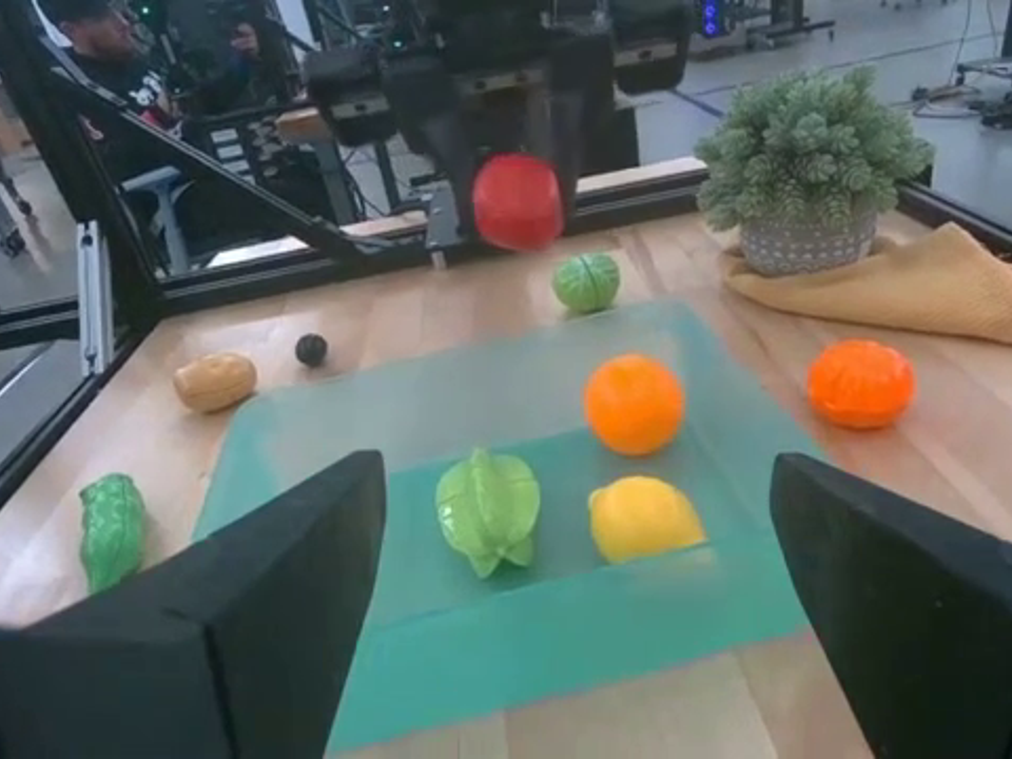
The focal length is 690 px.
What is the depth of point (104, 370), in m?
0.603
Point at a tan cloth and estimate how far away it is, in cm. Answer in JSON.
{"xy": [930, 285], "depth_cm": 43.2}
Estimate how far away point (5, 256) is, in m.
3.560
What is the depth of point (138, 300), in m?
0.676
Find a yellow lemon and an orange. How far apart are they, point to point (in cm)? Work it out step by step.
Yellow lemon: at (644, 517), depth ≈ 29.4 cm
Orange: at (635, 397), depth ≈ 35.7 cm
Gap in the image plane ≈ 5.0 cm
Depth gap = 35.7 - 29.4 = 6.3 cm
Straight-line distance = √(gap in the image plane² + depth gap²) = √(5.0² + 6.3²) = 8.0 cm
